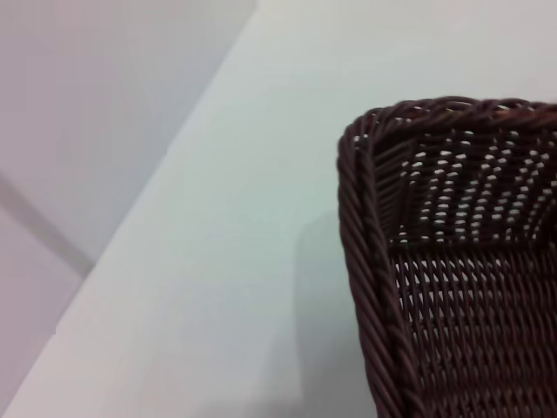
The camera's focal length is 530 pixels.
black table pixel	no black table in view
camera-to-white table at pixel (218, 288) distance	16 inches
